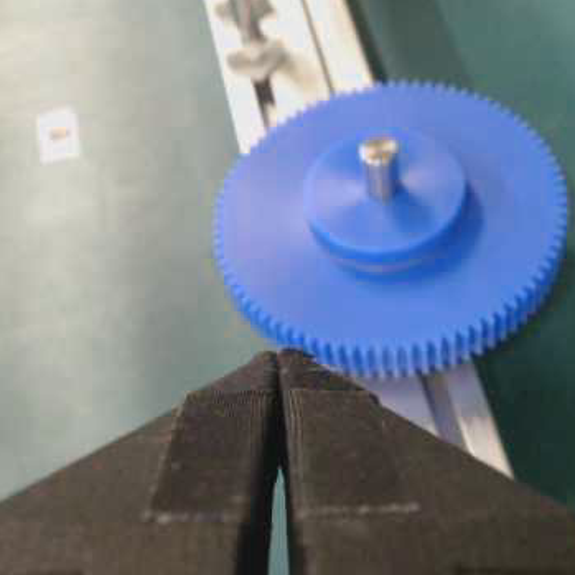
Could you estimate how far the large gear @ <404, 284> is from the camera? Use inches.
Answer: 13.7 inches
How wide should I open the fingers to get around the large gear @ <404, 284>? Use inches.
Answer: 4.7 inches
